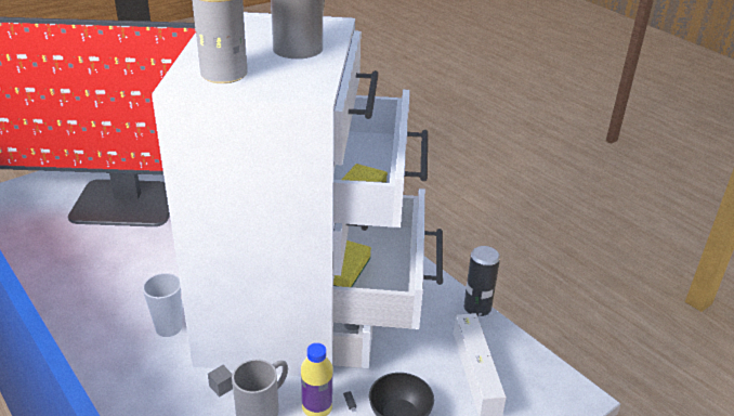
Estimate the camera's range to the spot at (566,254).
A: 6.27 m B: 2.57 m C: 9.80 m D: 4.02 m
B
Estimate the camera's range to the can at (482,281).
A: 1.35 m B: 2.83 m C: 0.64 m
A
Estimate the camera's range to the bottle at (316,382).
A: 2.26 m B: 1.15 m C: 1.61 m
B
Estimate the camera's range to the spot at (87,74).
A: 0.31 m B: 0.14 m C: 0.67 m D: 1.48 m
D
